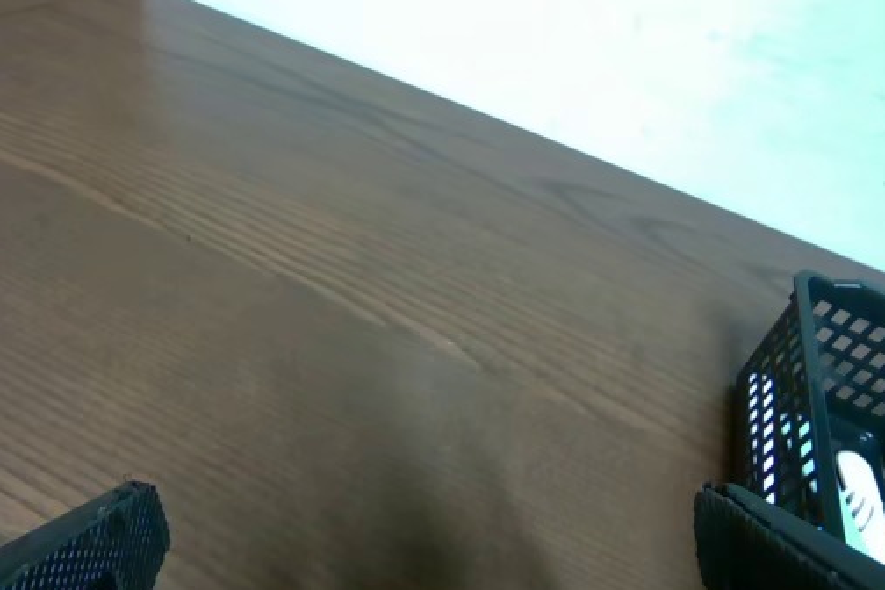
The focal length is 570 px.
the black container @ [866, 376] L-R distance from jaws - 28.7 centimetres right
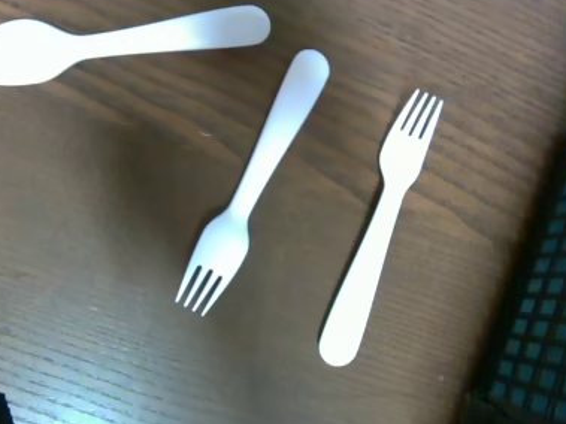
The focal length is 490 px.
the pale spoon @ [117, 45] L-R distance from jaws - 6.1 centimetres left
